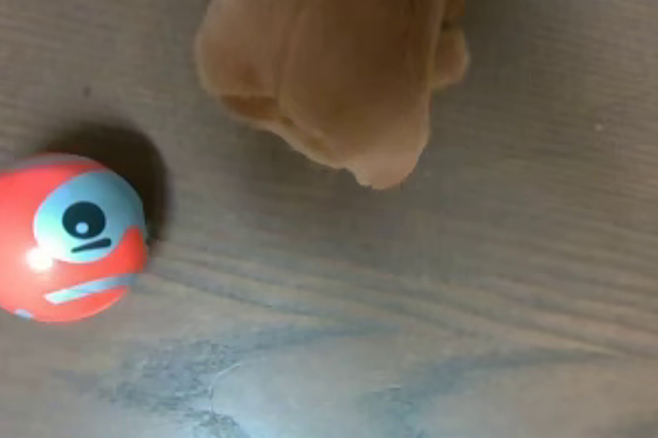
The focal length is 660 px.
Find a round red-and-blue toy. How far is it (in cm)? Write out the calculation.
Location: (53, 217)
Opposite edges: (54, 155), (54, 320)
Size in pixels = 320 − 155 = 165 px
Real size ≈ 5.6 cm
Depth = focal length × real size ÷ size in pixels = 660 × 5.6 ÷ 165 = 22.4 cm
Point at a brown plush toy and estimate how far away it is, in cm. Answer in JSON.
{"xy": [331, 45], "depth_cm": 20.0}
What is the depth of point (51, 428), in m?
0.261
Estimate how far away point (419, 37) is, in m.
0.212
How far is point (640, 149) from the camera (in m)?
0.292
